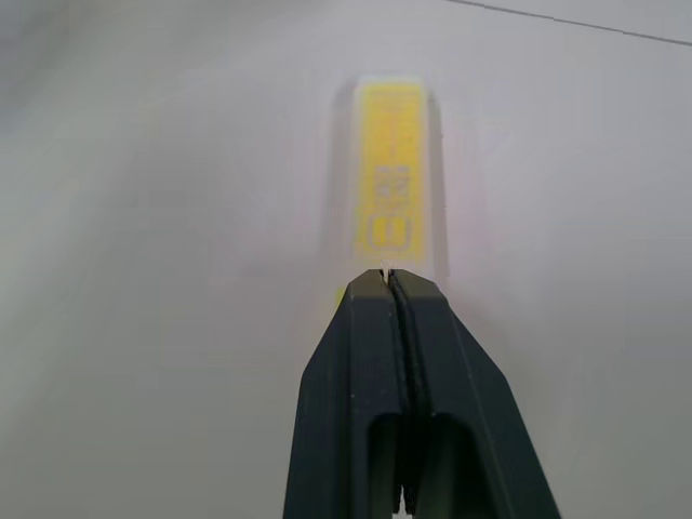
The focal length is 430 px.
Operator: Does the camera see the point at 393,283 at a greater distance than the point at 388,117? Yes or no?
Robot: No
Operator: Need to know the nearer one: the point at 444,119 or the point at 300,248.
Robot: The point at 300,248
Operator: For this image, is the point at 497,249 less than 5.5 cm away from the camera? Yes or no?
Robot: No
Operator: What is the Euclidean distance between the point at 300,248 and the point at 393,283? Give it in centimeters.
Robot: Around 5.4 cm
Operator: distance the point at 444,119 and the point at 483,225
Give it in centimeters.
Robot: Around 4.5 cm
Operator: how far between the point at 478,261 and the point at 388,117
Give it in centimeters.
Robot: Around 5.6 cm
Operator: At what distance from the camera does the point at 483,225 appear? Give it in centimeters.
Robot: Around 13.2 cm
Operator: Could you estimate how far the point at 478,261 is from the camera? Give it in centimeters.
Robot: Around 12.6 cm
